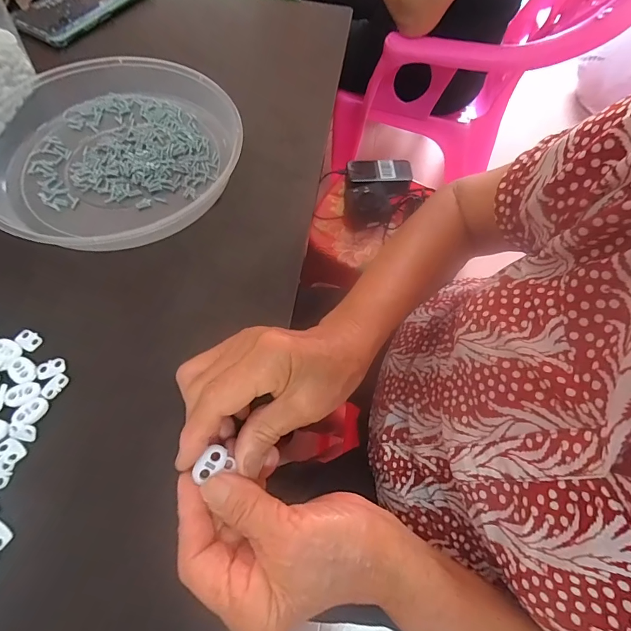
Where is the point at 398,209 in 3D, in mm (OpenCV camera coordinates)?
(167, -211, 739)

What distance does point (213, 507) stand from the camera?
9.01 inches

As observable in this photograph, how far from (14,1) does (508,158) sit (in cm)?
190.0

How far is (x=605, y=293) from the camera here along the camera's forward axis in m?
0.19

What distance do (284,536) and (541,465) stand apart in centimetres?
14.6

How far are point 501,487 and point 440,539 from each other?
115mm

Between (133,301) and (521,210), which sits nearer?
(521,210)

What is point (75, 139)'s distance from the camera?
41.6 centimetres

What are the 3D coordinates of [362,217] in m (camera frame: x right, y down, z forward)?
(0.095, -0.192, 0.734)

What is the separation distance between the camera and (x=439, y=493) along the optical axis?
32.7cm

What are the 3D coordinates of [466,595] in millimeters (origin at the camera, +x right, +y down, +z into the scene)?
(92, 166, 237)

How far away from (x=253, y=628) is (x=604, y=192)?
0.28 metres

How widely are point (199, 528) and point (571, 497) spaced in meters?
0.20

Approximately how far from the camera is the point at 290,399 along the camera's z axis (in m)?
0.23

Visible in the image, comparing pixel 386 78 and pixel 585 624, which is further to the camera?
pixel 386 78

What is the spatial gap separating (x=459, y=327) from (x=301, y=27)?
1.521 ft

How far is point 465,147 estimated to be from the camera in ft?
3.29

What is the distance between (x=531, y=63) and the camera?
650 millimetres

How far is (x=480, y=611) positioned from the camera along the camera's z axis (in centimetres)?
23.7

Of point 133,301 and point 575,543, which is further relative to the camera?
point 133,301

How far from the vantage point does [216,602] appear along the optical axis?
0.20 meters

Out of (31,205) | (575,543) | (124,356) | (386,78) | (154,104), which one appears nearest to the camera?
(575,543)

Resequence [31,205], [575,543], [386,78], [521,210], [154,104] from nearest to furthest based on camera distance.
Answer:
[575,543], [521,210], [31,205], [154,104], [386,78]
